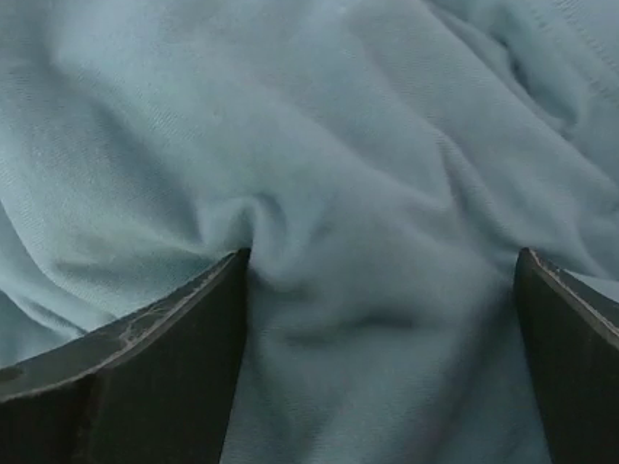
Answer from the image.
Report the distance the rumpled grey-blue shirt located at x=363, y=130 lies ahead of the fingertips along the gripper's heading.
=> 0.030 m.
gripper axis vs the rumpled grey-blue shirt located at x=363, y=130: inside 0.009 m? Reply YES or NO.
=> NO.
